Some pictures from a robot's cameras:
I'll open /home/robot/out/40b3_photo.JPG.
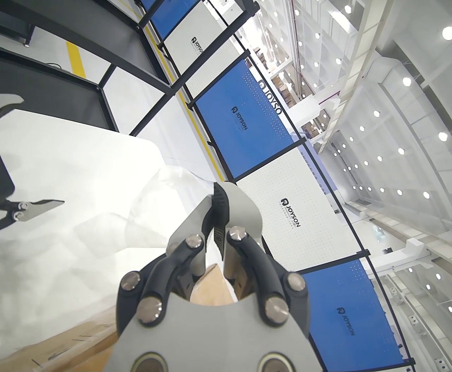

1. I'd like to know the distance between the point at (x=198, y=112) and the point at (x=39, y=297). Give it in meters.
Approximately 2.78 m
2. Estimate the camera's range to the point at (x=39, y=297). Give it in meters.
Approximately 0.22 m
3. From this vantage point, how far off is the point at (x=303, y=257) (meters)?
Approximately 2.06 m
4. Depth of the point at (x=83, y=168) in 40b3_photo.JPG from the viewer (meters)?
Approximately 0.36 m
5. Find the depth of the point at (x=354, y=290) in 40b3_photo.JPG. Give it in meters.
Approximately 1.80 m
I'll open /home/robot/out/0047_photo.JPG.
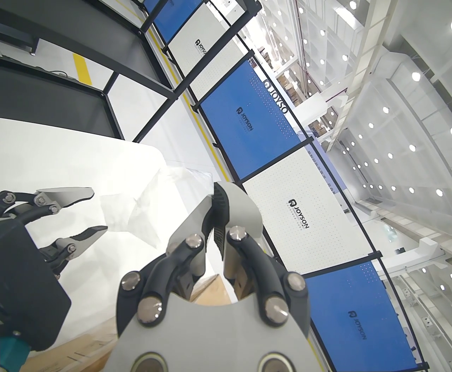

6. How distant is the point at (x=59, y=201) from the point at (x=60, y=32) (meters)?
Approximately 0.43 m
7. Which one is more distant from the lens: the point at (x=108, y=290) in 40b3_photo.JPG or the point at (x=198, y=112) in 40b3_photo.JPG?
The point at (x=198, y=112) in 40b3_photo.JPG
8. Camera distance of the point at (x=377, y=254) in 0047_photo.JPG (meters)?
Approximately 1.68 m
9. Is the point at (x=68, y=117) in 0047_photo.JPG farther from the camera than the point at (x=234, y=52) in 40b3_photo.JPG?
No
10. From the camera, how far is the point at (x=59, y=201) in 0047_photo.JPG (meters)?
Approximately 0.20 m
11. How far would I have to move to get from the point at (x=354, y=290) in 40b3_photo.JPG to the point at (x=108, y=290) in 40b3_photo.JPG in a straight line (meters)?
Approximately 2.46 m
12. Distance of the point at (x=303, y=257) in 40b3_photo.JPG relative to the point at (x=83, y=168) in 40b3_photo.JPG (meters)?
Approximately 2.33 m
